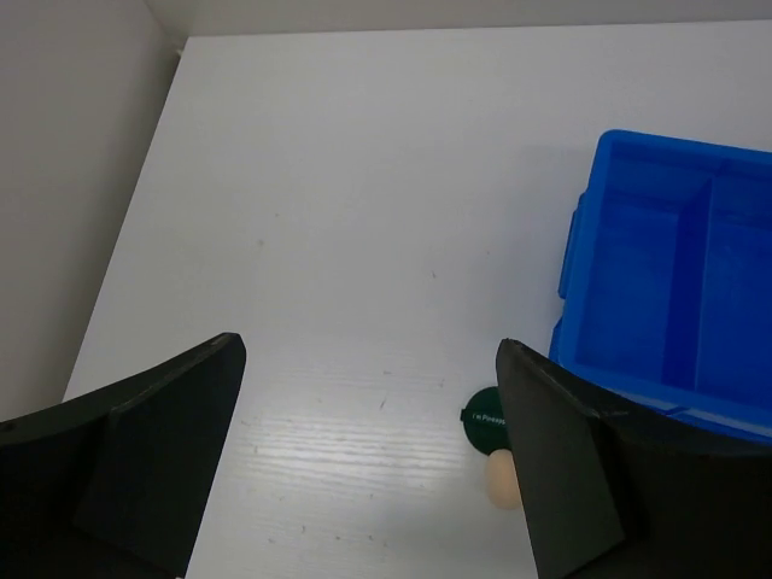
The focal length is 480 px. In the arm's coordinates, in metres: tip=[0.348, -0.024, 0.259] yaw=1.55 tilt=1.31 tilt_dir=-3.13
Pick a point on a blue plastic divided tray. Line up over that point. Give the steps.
Blue plastic divided tray: pixel (666, 290)
Where the gripper would land: (408, 442)
Error right in the image ≈ 0.213 m
Error up in the image ≈ 0.118 m
Image right, in the arm's axes = (cos(yaw), sin(yaw)) = (cos(1.55), sin(1.55)) = (0.021, 1.000)
Image up, in the arm's axes = (-sin(yaw), cos(yaw)) = (-1.000, 0.021)
Move = error right · image right + error up · image up = 0.213 · (0.021, 1.000) + 0.118 · (-1.000, 0.021) = (-0.114, 0.215) m
New position = tip + move = (0.348, -0.024) + (-0.114, 0.215) = (0.234, 0.191) m
Length of the move = √((-0.114)² + 0.215²) = 0.243 m
Lined up to begin with (within 0.02 m)? 0.243 ≥ 0.02, so no
